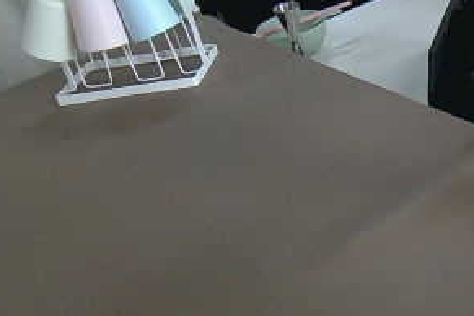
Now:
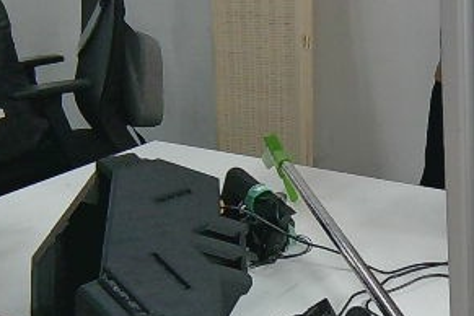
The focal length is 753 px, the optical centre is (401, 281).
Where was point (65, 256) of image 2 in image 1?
[449, 52]
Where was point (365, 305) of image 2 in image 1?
out of view
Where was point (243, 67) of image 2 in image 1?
out of view
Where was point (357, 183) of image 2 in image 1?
out of view
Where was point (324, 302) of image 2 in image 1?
out of view
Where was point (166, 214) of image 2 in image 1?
out of view
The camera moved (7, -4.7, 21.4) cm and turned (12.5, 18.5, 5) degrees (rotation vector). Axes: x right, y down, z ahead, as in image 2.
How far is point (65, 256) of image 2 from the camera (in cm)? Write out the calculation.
Same point in image 1: (449, 52)
Lens distortion: small
With the camera's turn undone = (449, 52) rotated by (-12.5, -18.5, -5) degrees = (191, 227)
Disparity in x = 191 - 65 = 126 px
Pixels from centre = 191 - 401 = -210 px
Depth = (focal length · move right - pixels from centre · move ahead) / disparity = (753 · 7 - (-210) · 21.4) / 126 = (5271 - (-4494)) / 126 = 9765 / 126 = 77.5 cm
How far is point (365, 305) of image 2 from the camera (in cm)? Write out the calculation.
Same point in image 1: out of view, so can't triangulate
Depth by eye ≈ 90.9 cm
